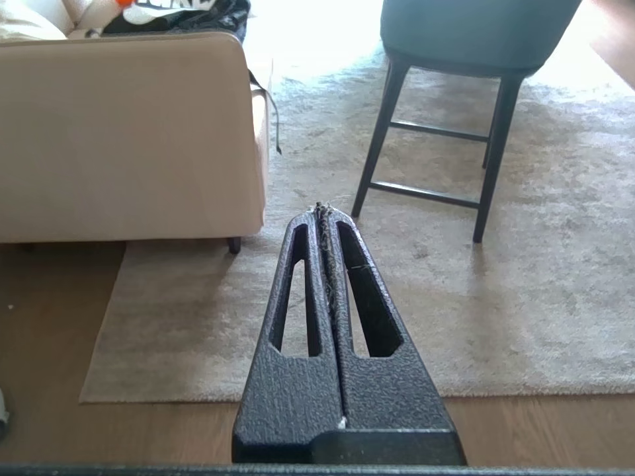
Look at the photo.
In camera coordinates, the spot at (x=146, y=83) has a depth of 77 cm.
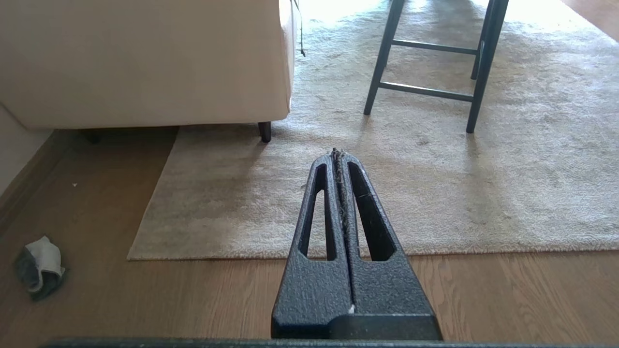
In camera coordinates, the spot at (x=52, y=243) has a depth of 87 cm.
